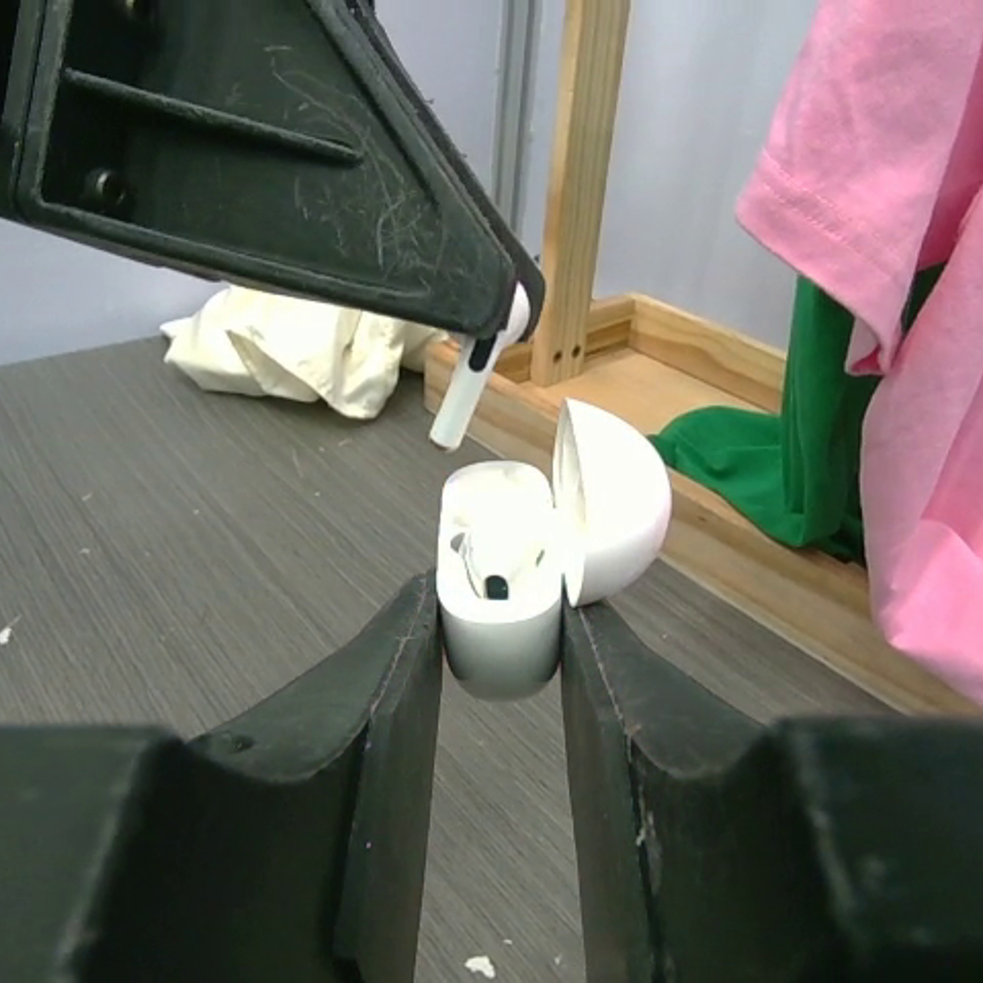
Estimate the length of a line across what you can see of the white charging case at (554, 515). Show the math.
Physical span ≈ 4.8 cm
Endpoints: (445, 641), (632, 427)
Apparent span = √((632 - 445)² + (641 - 427)²) = 284 px
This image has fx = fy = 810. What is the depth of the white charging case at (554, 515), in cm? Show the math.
Distance from the camera = focal length · physical span / apparent span = 810 · 4.8 / 284 = 13.7 cm
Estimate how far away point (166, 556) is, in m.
0.448
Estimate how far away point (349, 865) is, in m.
0.067
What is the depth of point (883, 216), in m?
0.244
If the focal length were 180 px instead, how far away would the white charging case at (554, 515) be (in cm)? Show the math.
Distance from the camera = focal length · physical span / apparent span = 180 · 4.8 / 284 = 3.0 cm
